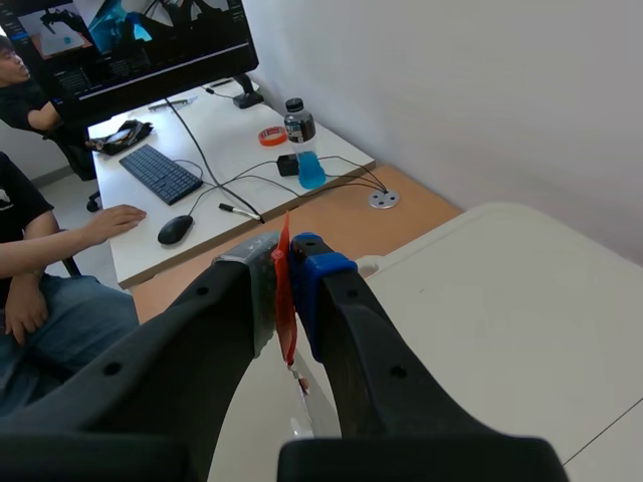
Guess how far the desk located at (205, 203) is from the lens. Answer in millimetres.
Looks like 1058 millimetres.
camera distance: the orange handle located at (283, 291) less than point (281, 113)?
yes
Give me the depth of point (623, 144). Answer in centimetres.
About 51.1 centimetres.
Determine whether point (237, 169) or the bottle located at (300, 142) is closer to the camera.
The bottle located at (300, 142), I think.
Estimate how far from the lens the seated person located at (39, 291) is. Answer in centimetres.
Estimated at 102.8 centimetres.
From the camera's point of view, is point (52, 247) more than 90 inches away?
no
